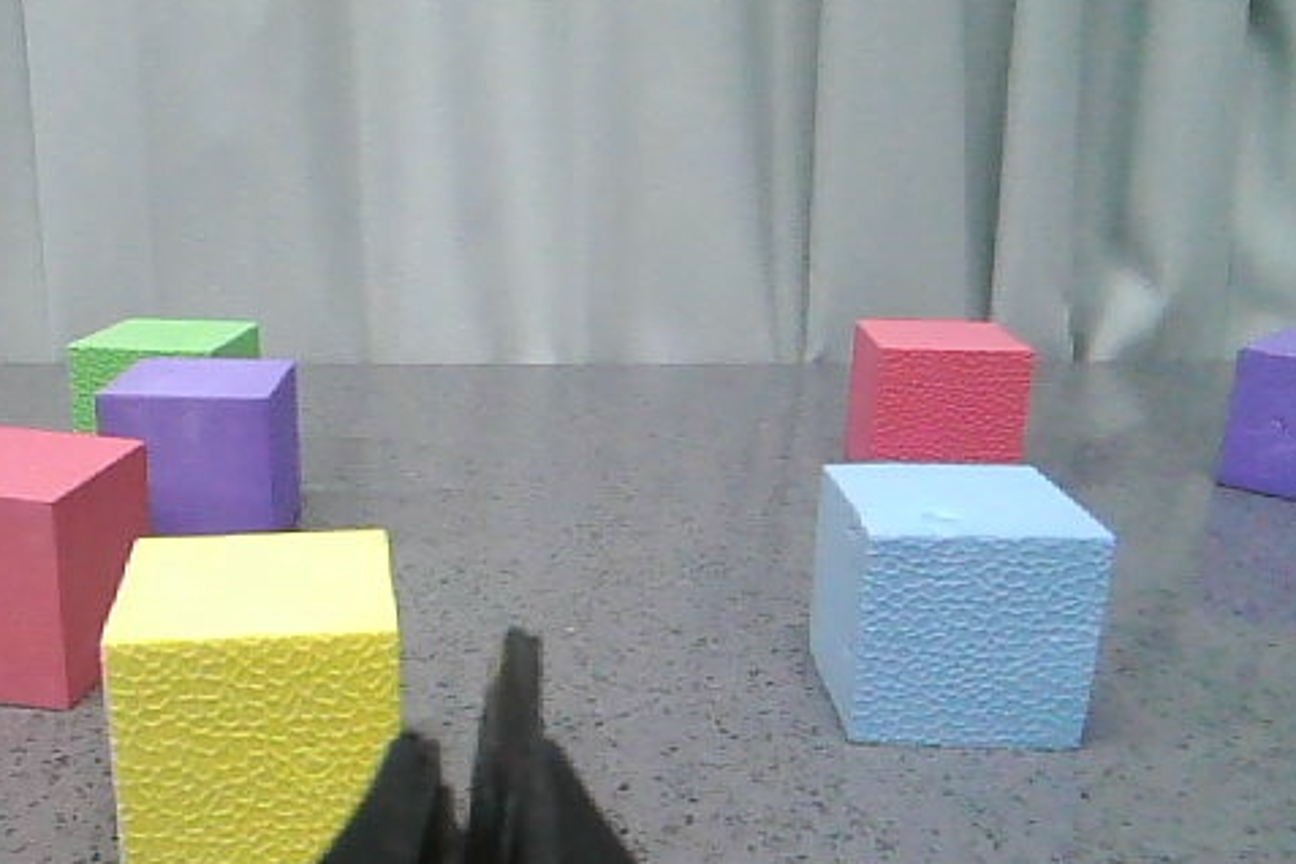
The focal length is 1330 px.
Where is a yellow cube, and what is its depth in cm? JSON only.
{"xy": [248, 645], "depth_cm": 26.9}
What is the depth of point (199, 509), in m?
0.47
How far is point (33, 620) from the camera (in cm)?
35.8
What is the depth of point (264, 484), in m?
0.47
